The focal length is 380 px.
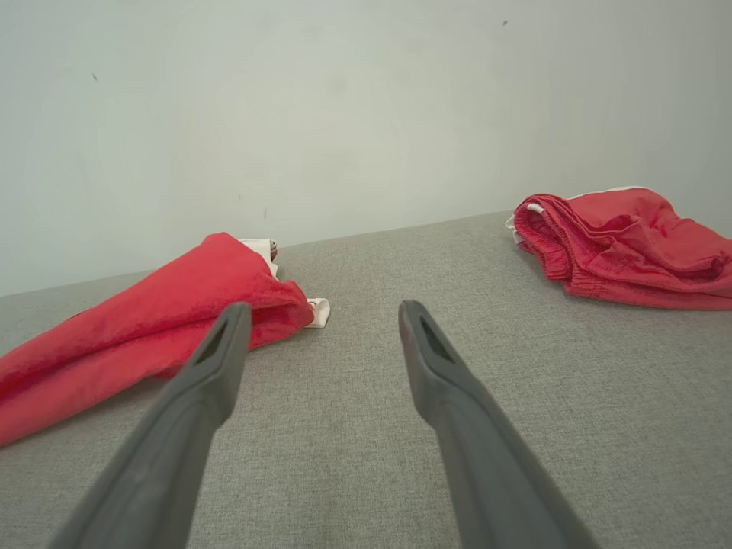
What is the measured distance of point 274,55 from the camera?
48.9cm

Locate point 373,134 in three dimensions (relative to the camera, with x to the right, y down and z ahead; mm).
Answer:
(10, -202, 544)

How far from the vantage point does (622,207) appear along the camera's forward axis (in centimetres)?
32.4

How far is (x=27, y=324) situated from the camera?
0.364 m

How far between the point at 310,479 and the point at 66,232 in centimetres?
65.2

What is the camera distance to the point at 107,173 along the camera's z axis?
1.805ft

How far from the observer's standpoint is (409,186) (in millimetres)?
583

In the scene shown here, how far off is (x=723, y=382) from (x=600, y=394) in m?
0.071

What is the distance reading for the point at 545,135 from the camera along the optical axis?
55.4cm

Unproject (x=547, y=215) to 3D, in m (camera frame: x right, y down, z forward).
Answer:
(0.144, -0.047, 0.309)

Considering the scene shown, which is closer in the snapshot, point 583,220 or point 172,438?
point 172,438

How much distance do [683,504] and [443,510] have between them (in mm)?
105

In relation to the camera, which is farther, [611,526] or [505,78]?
[505,78]

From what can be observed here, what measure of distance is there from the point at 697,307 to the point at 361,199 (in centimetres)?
42.2

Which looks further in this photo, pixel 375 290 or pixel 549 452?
pixel 375 290

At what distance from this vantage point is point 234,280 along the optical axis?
248mm

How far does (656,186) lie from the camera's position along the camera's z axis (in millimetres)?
594
